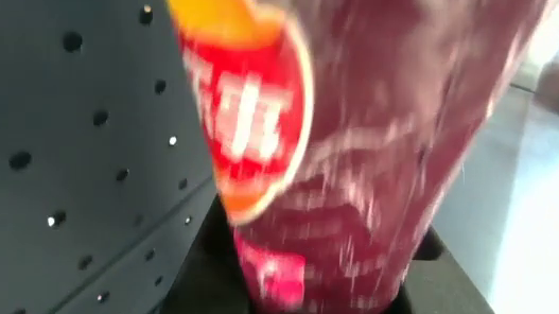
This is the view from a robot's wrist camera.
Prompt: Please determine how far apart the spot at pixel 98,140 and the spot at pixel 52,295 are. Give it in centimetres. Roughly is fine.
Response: 6 cm.

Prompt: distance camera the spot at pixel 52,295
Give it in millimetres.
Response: 117 mm.

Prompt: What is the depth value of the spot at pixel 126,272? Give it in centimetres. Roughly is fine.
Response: 15 cm.

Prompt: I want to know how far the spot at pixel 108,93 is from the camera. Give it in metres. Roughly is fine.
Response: 0.11 m.

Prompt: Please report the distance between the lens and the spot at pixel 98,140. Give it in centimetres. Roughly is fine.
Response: 11 cm.

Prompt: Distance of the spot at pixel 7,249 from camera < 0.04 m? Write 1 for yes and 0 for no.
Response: 0

